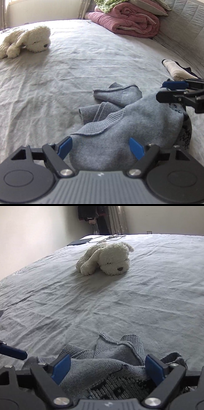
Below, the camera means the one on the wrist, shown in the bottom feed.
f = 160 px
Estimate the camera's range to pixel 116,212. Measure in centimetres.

213.3 cm from the camera.

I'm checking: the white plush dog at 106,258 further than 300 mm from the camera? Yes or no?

Yes.

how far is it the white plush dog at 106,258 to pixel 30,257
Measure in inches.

They're about 64.0 in apart.

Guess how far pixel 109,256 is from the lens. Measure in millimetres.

The camera is 545 mm from pixel 109,256.

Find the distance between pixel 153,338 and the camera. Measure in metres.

0.274 m or so.

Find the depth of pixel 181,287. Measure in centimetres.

About 40.6 cm.

